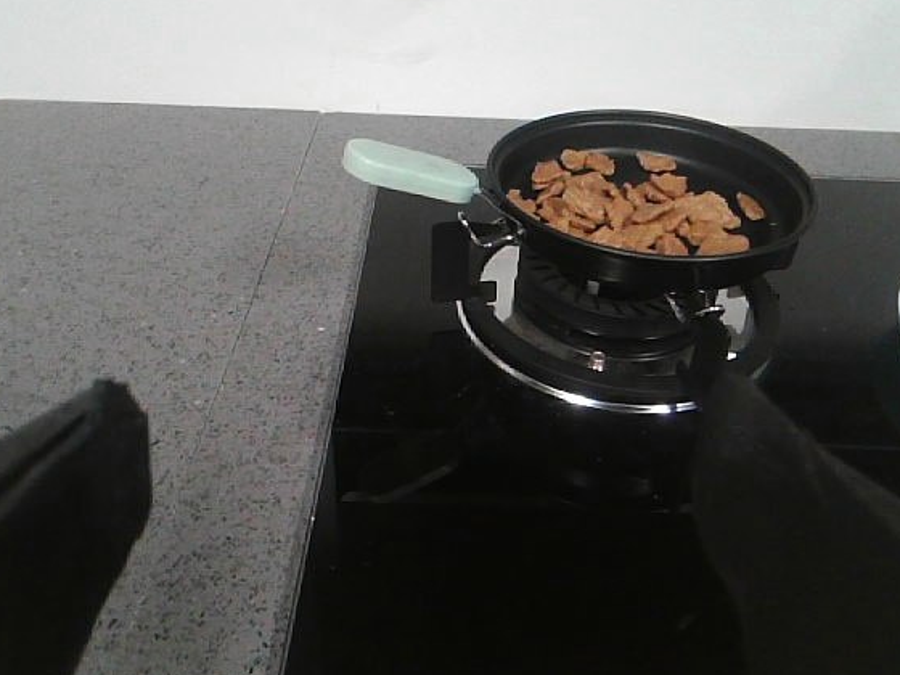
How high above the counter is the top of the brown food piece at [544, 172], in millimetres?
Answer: 74
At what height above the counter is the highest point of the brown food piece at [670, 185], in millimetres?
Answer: 80
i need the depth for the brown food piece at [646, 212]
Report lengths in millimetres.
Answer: 397
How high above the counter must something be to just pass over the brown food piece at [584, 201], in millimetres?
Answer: 79
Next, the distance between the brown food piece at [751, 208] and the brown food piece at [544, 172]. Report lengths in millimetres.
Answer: 111
